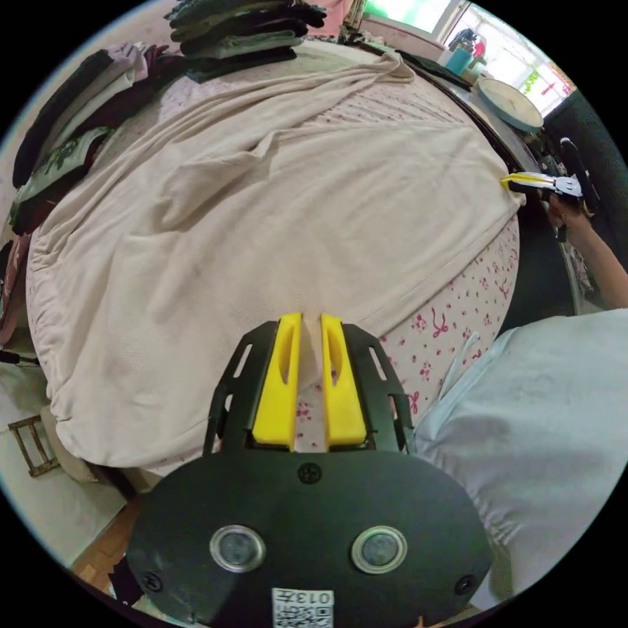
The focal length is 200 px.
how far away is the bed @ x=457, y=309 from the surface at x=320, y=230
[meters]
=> 0.151 meters.
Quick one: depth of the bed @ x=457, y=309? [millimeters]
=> 165 millimeters.
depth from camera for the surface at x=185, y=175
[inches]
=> 4.9 inches.
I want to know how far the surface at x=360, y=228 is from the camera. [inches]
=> 6.3 inches.
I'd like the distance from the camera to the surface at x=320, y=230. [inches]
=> 6.1 inches.
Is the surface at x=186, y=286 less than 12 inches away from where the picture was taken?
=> Yes.
